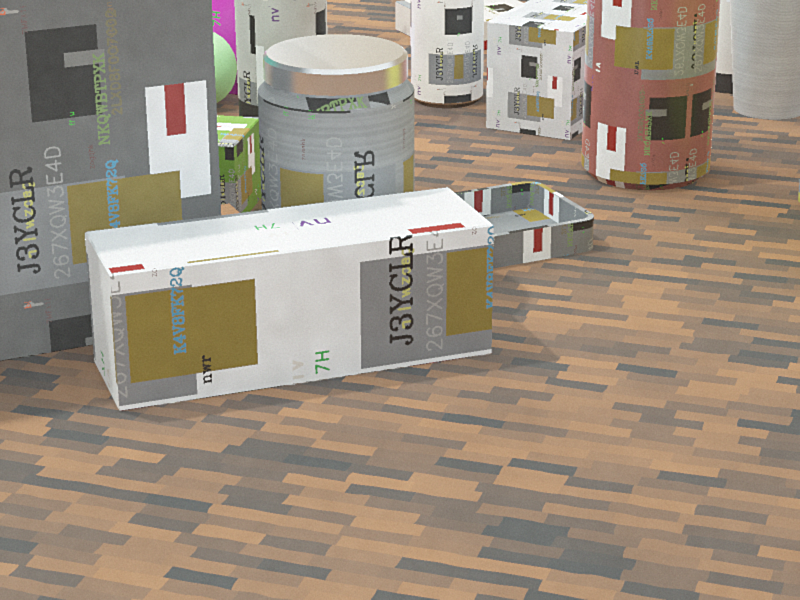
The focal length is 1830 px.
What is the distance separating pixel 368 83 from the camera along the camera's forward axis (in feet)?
3.022

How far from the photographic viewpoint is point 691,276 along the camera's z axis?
1.024 metres

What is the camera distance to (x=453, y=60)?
1.314 meters

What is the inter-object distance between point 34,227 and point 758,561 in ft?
1.282

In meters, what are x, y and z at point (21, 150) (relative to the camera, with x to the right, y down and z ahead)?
(-0.183, -0.072, 0.887)

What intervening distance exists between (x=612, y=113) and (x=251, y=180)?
0.751 ft

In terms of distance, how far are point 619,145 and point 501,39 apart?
5.89 inches

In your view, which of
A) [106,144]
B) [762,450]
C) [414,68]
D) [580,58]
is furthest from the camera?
[414,68]

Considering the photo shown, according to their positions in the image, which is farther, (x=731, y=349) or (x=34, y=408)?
(x=731, y=349)

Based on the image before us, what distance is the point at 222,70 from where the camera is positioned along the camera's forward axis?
1308mm

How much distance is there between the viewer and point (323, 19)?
1.192 m

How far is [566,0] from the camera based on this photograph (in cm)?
131.0

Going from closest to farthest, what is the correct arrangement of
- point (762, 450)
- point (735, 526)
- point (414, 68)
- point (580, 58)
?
1. point (735, 526)
2. point (762, 450)
3. point (580, 58)
4. point (414, 68)

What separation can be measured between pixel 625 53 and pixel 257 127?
9.08 inches

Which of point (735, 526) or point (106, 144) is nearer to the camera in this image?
point (735, 526)

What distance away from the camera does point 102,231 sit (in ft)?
2.931

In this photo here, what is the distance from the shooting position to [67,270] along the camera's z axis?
3.015 ft

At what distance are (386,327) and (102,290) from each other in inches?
5.48

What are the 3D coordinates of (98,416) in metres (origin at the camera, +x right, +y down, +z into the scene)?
(-0.142, 0.055, 0.863)

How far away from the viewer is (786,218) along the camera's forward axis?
1.112m

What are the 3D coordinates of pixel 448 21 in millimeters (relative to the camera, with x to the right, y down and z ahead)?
(34, -198, 1303)

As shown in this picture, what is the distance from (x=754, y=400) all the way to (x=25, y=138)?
0.372 metres
